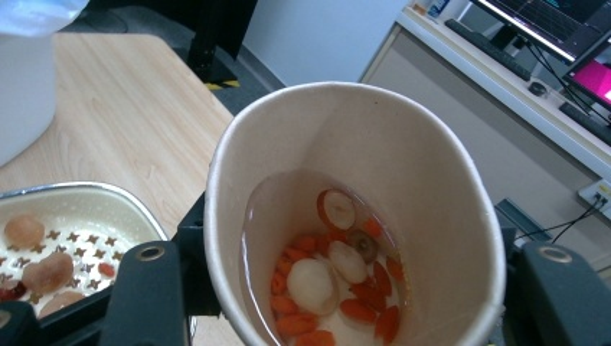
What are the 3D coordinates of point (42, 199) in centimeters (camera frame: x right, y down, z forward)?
(-16.7, 1.7, 19.8)

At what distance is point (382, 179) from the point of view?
4.54 inches

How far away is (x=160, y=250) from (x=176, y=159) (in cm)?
38.4

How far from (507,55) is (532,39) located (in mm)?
102

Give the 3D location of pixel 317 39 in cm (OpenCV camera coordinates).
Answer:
(6.9, -66.8, 155.4)

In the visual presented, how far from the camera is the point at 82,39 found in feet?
1.66

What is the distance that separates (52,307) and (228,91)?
158.9 centimetres

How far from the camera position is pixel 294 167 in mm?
116

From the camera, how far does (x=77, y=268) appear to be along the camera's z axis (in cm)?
19.8

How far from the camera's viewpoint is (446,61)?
1.23 meters

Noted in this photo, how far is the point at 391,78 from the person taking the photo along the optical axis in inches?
55.30

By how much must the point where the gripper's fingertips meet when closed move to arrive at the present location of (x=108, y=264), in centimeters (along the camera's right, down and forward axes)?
(-13.9, 5.2, 9.4)

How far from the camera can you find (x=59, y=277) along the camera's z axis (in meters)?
0.18

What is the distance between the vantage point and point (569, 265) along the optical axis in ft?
0.20

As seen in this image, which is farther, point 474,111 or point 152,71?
point 474,111

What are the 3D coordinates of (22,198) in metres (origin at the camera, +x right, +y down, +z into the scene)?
(-0.173, 0.015, 0.191)

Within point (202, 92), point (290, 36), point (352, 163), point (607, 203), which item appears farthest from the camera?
point (290, 36)

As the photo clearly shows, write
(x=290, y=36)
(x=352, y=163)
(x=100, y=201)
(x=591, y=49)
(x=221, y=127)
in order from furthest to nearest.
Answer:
(x=290, y=36) > (x=591, y=49) > (x=221, y=127) > (x=100, y=201) > (x=352, y=163)

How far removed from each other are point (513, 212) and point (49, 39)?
146.5 cm

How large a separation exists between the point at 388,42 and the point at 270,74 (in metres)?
0.72

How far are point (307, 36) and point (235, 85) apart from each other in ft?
1.53

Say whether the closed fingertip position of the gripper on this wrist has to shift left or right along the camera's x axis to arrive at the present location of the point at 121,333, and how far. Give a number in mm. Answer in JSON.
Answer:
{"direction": "left", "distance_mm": 37}

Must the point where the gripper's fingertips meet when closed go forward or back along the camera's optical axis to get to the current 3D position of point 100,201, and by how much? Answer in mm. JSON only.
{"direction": "forward", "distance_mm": 102}

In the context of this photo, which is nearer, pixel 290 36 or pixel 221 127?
pixel 221 127

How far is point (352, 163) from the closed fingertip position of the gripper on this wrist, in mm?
17

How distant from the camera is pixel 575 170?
3.534 feet

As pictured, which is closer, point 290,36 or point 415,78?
point 415,78
